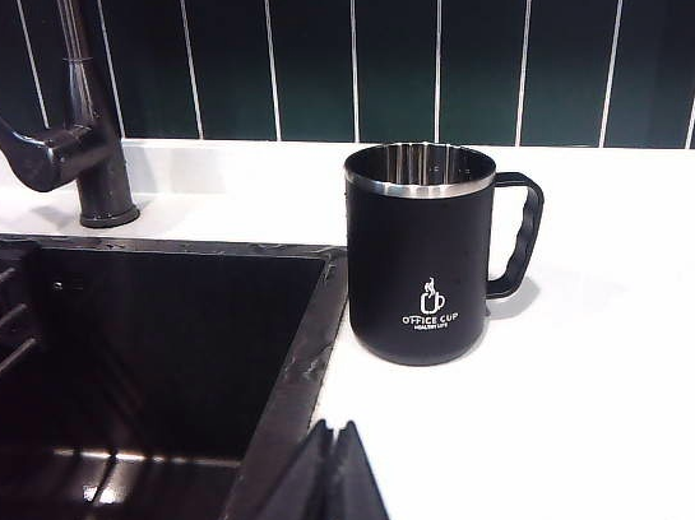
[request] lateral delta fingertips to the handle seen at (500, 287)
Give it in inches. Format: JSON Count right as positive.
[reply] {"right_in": 2.7}
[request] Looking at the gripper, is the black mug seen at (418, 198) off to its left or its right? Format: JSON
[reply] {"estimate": "right"}
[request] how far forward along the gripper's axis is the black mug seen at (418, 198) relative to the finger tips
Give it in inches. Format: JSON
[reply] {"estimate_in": 7.4}
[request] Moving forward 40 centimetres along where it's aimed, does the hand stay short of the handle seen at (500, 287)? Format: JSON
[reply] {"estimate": false}
